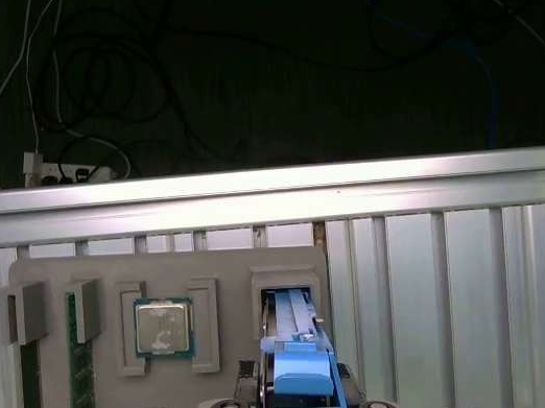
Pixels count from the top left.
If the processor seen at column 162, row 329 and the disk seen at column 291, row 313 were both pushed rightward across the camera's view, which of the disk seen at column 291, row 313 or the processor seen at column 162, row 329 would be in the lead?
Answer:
The disk
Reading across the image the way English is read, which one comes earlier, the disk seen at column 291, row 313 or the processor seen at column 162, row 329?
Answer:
The processor
